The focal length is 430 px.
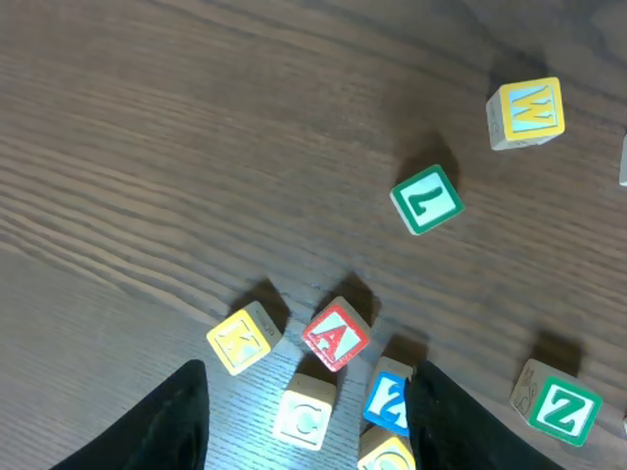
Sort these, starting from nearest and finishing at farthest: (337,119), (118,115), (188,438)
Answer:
(188,438)
(337,119)
(118,115)

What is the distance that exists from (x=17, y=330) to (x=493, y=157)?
0.351m

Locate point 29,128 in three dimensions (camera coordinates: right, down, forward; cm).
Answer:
(-20.7, -7.8, 30.2)

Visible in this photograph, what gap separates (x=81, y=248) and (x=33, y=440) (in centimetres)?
14.9

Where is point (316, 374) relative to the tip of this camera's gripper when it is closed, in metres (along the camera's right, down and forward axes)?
(0.005, 0.056, 0.179)

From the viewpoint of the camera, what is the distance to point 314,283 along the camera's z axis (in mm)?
274

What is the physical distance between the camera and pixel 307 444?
0.803ft

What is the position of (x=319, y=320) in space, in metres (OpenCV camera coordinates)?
(0.003, 0.049, 0.243)

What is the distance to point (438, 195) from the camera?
23.3 centimetres

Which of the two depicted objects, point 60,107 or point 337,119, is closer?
point 337,119

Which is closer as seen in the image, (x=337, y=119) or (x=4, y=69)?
(x=337, y=119)

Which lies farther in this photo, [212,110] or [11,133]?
[11,133]

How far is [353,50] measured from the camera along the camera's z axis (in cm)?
26.8

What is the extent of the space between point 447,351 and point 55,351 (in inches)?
10.75

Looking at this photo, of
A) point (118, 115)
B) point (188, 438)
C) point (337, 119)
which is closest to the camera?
point (188, 438)

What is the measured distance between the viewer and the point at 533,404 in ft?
0.751

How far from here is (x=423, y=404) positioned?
74mm

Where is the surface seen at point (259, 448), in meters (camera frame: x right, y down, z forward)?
(-0.036, 0.142, 0.281)

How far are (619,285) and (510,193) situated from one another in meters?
0.081

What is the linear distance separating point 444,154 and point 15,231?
1.007ft

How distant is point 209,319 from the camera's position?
0.284m

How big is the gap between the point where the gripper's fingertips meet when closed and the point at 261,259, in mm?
187

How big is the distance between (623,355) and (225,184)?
0.863ft

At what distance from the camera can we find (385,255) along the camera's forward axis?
267 mm

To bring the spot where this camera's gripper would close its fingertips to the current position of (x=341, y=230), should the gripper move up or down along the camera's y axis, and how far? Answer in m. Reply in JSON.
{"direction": "up", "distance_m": 0.037}

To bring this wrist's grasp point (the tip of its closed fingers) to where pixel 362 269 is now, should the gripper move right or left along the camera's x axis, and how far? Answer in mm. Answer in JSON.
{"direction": "right", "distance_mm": 34}

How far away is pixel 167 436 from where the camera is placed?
73mm
